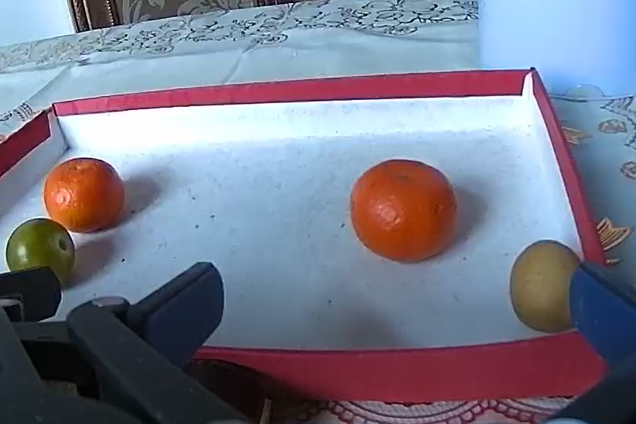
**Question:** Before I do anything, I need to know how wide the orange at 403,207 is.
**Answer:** ~41 mm

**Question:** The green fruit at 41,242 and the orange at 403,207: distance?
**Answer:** ~161 mm

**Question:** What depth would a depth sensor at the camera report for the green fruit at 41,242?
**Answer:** ~218 mm

